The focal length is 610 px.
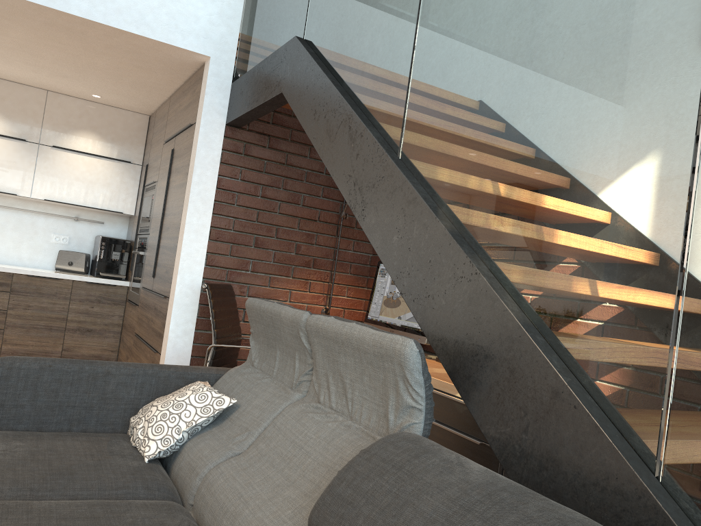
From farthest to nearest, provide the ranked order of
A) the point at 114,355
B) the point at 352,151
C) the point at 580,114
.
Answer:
1. the point at 114,355
2. the point at 352,151
3. the point at 580,114

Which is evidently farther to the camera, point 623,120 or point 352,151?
point 352,151

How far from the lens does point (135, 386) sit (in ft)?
8.00

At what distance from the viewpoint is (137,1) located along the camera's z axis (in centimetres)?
362

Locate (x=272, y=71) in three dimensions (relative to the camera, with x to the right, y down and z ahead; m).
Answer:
(-0.41, -1.01, 3.22)

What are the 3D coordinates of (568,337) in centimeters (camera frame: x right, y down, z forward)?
(48, 16, 133)

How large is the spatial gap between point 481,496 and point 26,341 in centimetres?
487

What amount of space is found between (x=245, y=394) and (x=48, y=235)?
4.13m

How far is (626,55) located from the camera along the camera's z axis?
1299mm

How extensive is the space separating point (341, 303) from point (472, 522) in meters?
3.30

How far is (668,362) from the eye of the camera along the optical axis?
1121mm

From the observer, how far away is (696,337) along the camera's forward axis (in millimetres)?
1081

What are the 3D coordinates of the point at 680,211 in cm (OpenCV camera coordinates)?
(62, -10, 114)

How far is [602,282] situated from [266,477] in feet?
3.52

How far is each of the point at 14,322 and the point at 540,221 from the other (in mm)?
4796

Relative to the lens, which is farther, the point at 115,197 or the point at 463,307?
the point at 115,197

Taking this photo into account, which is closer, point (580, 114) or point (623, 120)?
point (623, 120)

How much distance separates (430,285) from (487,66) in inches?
25.1

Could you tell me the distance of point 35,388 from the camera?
7.44 ft

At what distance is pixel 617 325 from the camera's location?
1225 mm

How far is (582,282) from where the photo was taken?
51.7 inches

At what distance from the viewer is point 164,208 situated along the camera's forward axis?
444 cm

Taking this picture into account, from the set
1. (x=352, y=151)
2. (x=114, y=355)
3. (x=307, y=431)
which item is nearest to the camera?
(x=307, y=431)
